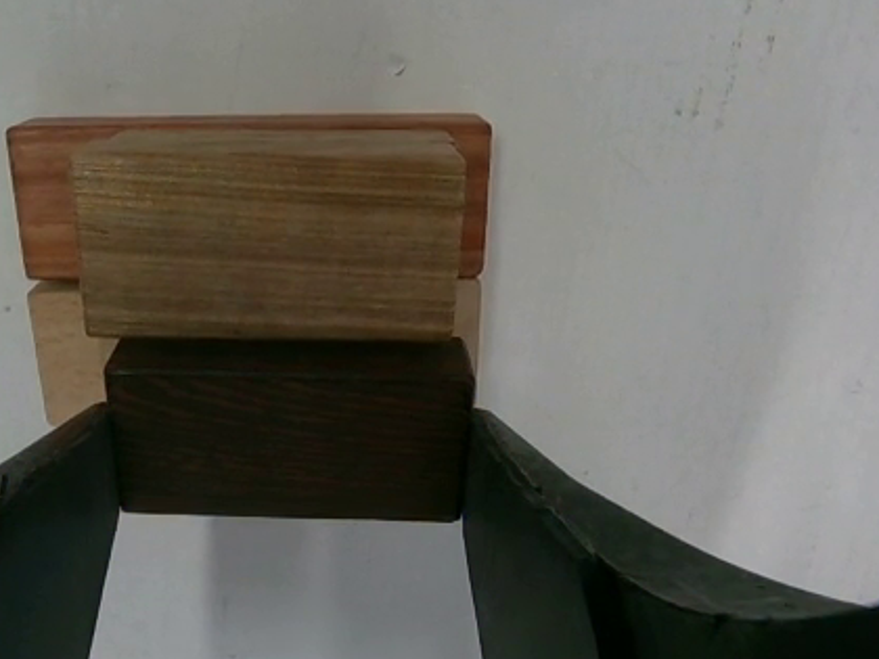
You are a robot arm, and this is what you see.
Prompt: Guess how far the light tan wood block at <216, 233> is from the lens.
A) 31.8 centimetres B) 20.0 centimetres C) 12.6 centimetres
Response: C) 12.6 centimetres

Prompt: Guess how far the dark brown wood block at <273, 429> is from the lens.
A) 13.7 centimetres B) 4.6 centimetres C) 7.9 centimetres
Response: A) 13.7 centimetres

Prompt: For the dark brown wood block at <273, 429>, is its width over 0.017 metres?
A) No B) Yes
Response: B) Yes

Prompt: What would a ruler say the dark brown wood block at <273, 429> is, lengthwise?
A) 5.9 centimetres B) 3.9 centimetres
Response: A) 5.9 centimetres

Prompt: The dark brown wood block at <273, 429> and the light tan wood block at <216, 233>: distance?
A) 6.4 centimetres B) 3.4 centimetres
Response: B) 3.4 centimetres

